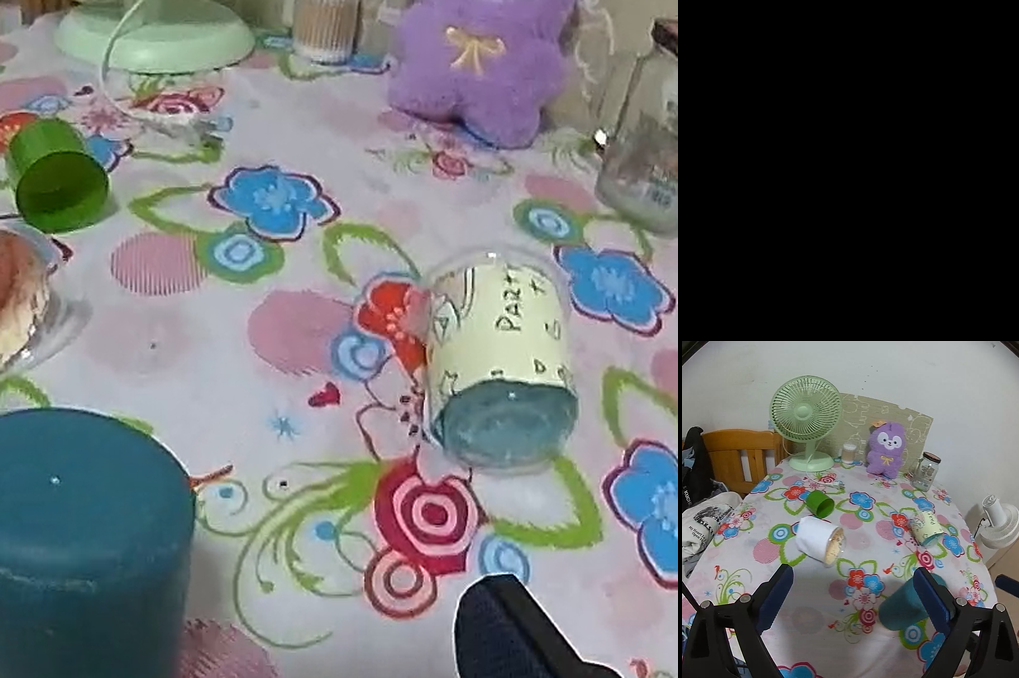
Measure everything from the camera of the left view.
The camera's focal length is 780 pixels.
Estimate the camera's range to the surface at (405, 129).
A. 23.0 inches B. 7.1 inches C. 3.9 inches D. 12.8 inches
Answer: A
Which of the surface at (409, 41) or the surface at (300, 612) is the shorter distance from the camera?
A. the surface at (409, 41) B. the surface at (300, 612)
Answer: B
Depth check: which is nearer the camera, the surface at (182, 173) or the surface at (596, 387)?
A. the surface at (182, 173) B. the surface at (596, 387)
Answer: B
